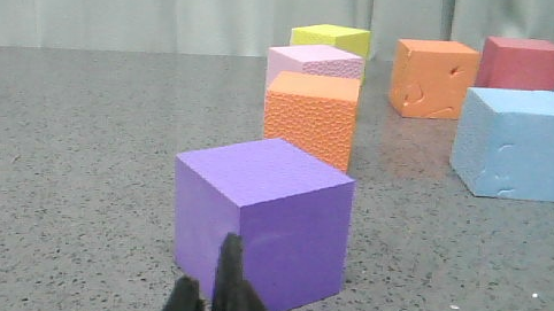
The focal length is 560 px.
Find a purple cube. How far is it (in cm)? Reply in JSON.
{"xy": [263, 222], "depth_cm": 22.8}
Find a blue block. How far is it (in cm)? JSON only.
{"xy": [518, 142], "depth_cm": 35.9}
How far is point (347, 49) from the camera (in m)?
0.587
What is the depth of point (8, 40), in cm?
74.6
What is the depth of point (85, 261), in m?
0.288
